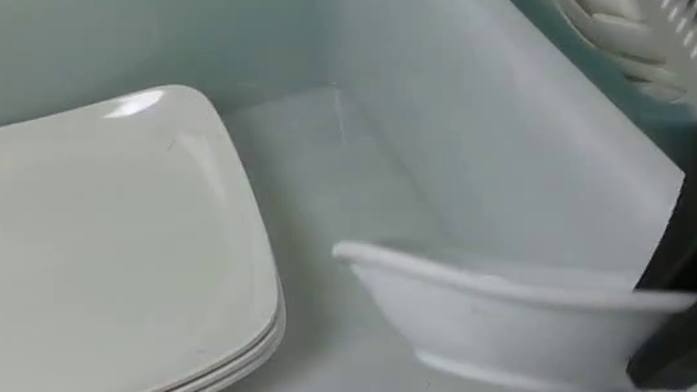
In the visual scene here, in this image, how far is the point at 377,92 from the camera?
69.2cm

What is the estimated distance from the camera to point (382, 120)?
2.296ft

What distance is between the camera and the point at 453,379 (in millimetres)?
557

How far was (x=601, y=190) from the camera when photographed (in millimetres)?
462

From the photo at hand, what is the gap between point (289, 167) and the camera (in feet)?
2.270

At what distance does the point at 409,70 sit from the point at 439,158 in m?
0.054

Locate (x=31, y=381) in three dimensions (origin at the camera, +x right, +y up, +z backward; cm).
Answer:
(-15.3, -8.9, -54.6)

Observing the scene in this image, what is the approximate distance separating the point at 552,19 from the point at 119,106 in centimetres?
25.5

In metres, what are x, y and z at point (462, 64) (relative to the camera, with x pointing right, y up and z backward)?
(0.055, 0.063, -0.564)

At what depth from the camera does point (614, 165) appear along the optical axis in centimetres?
45.3

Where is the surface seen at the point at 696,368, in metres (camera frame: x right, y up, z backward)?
(0.084, -0.042, -0.283)

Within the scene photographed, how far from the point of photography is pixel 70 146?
0.679 metres

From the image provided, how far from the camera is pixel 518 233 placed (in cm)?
54.6

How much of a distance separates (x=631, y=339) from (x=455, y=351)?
0.050 metres

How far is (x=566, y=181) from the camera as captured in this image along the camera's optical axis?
0.489 metres

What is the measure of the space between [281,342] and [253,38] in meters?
0.221
